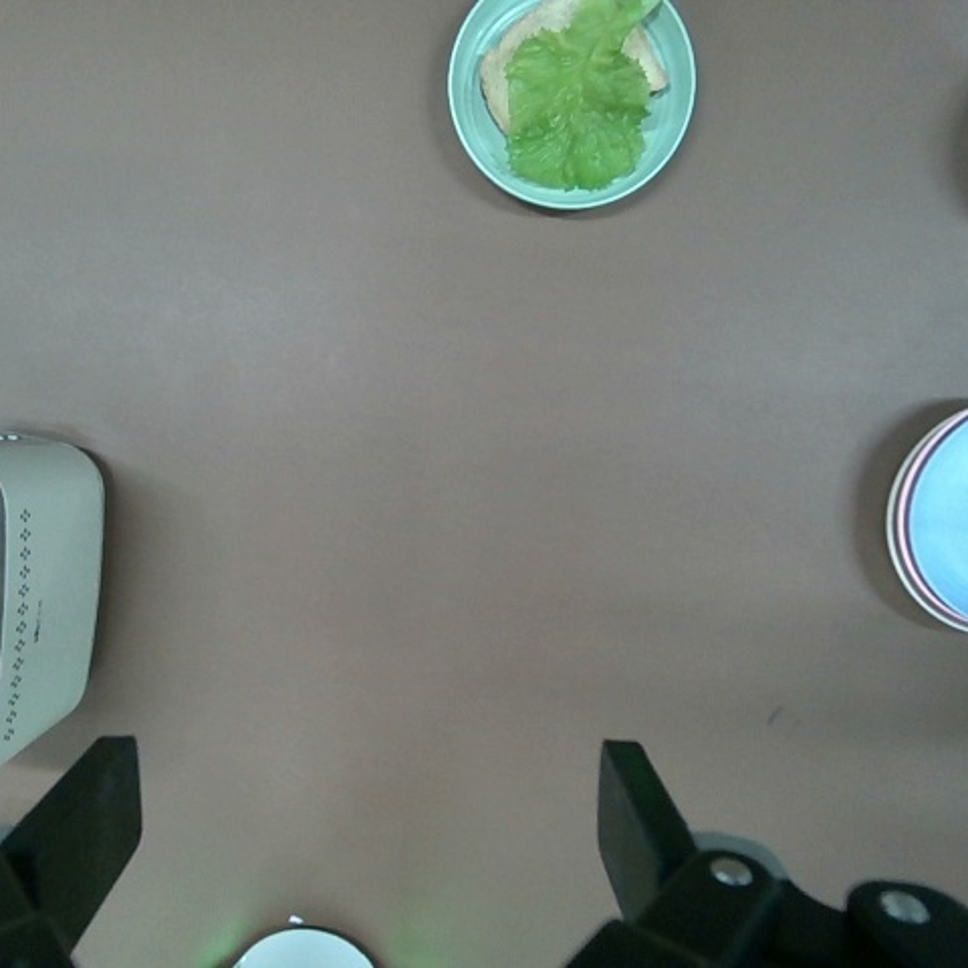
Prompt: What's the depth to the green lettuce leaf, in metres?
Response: 0.621 m

